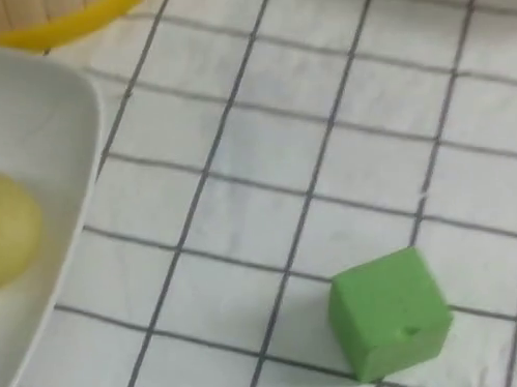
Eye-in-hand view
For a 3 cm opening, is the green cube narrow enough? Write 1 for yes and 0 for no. 0
